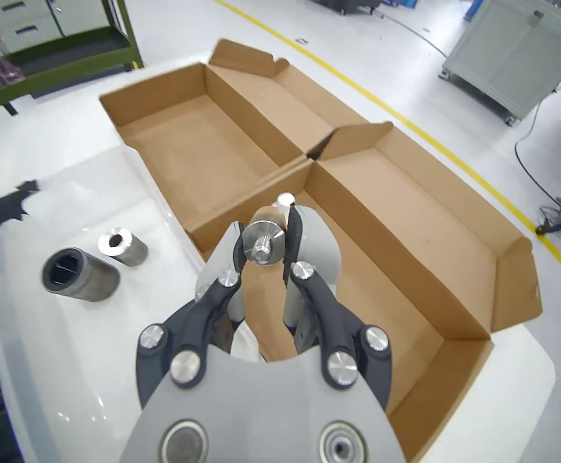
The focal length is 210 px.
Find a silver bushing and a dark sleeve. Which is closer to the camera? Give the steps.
Silver bushing: pixel (122, 249), depth ≈ 25.1 cm
Dark sleeve: pixel (80, 281), depth ≈ 21.5 cm
Depths: 21.5 < 25.1
Closer: dark sleeve
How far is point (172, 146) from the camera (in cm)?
38.9
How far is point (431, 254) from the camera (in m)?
0.27
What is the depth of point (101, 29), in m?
0.92
